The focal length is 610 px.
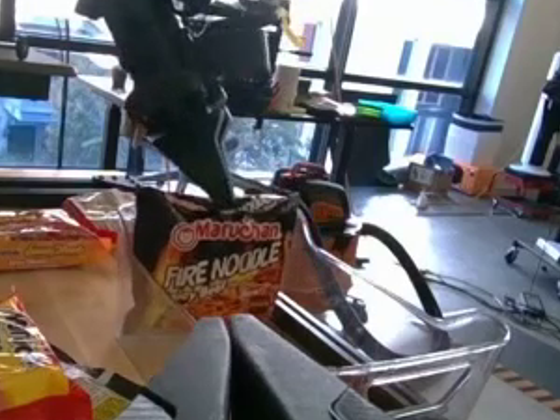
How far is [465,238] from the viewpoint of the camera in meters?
4.464

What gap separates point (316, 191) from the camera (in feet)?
7.777

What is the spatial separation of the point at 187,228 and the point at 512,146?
5.309 meters

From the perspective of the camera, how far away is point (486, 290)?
3535mm

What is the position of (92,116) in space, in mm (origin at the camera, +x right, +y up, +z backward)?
(-1119, 557, -3488)

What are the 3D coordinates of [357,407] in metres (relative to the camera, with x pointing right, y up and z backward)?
(0.009, -0.023, -0.071)

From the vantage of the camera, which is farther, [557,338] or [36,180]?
[557,338]

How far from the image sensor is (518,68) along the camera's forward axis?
5265 millimetres

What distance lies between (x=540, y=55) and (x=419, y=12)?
1.057 metres

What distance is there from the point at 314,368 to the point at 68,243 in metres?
0.532

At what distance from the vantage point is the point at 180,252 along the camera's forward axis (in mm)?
458

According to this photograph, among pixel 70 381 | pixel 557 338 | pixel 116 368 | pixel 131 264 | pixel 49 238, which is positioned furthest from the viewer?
pixel 557 338

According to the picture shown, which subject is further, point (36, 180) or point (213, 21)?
point (36, 180)

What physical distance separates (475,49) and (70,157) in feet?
11.378

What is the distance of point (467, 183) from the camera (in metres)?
5.461

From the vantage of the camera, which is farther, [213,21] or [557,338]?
[557,338]

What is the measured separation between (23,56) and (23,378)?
2.827 feet

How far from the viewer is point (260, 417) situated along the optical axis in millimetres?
79

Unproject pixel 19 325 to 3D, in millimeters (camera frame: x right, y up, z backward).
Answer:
(-151, -67, -328)

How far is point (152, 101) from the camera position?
0.416m

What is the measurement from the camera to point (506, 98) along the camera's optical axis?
17.265 ft

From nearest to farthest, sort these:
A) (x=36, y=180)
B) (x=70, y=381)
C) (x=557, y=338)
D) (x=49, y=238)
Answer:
(x=70, y=381) < (x=49, y=238) < (x=36, y=180) < (x=557, y=338)

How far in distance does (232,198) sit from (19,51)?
71.7 cm
